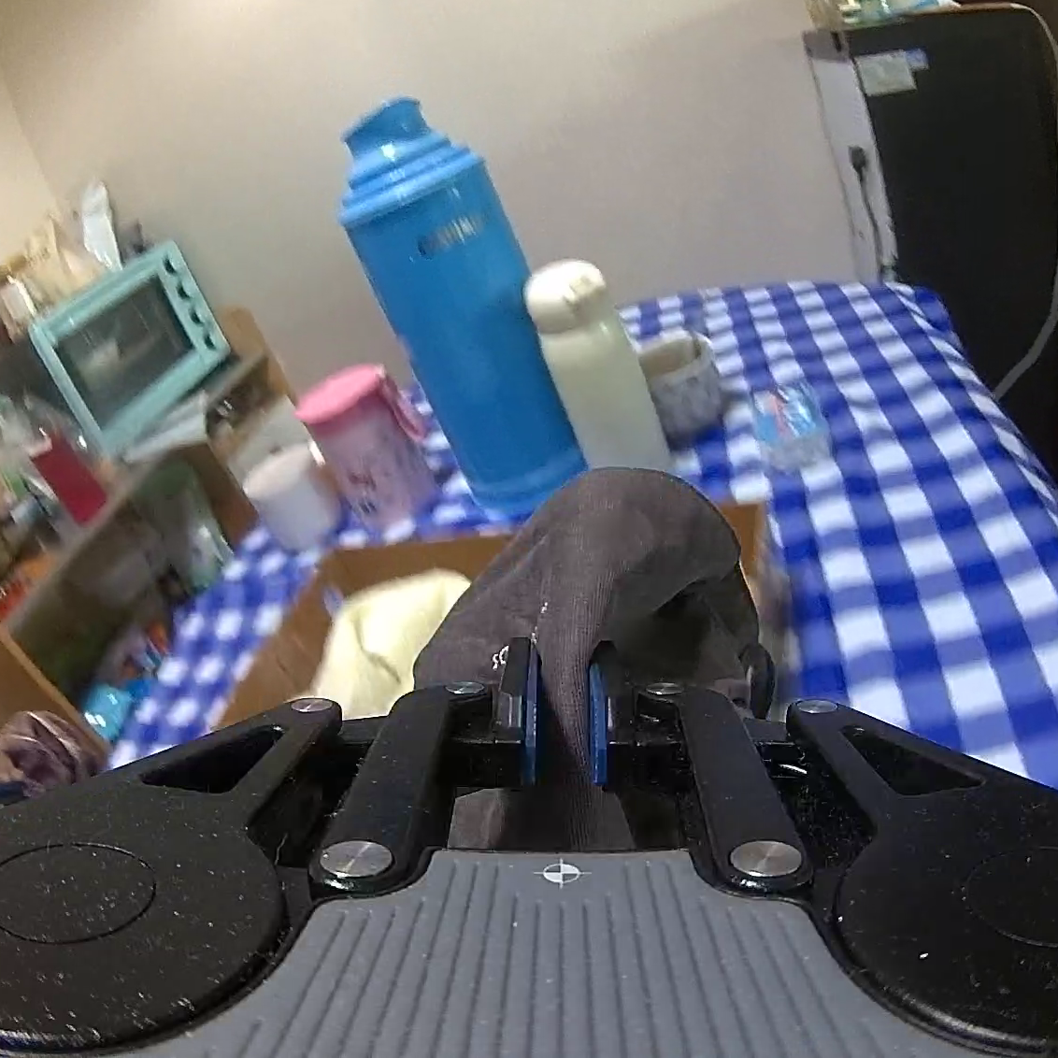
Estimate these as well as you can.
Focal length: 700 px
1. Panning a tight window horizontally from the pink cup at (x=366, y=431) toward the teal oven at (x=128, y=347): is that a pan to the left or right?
left
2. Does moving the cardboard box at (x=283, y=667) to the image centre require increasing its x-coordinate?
yes
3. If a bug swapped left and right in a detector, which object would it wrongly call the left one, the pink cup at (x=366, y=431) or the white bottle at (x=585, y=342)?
the white bottle
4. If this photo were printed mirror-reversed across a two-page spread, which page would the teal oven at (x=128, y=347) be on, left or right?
right
